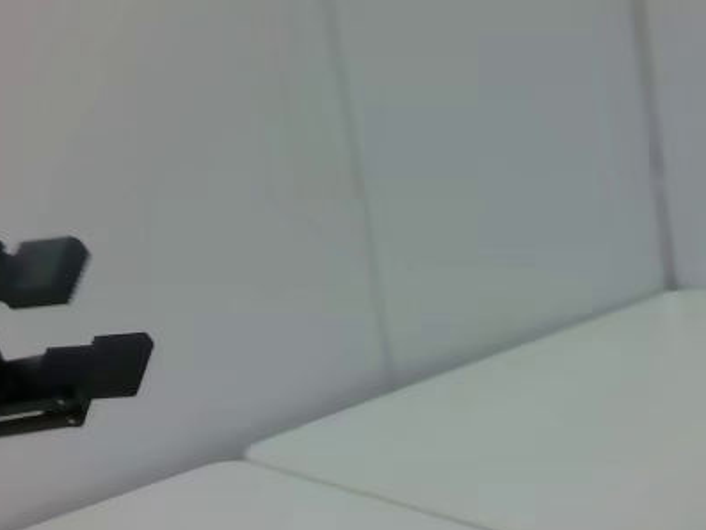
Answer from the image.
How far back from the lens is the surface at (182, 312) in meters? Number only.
0.835
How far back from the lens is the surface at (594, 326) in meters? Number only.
1.078
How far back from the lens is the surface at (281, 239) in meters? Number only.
0.887
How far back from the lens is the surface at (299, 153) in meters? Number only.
0.894
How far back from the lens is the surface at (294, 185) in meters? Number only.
0.893
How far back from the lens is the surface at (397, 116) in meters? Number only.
0.953
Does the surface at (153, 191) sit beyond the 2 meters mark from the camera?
no
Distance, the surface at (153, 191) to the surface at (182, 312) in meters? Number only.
0.095
